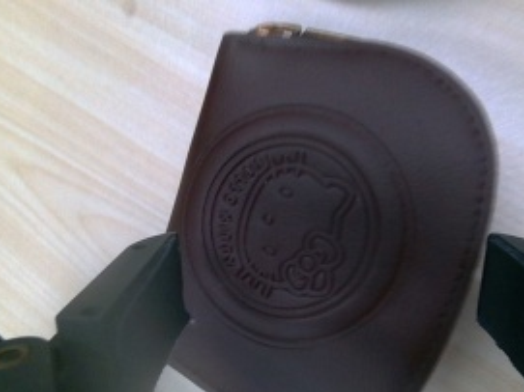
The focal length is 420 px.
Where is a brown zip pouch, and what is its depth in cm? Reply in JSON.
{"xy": [331, 213], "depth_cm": 10.9}
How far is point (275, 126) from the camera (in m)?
0.113
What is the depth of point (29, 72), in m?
0.172
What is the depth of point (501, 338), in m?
0.089
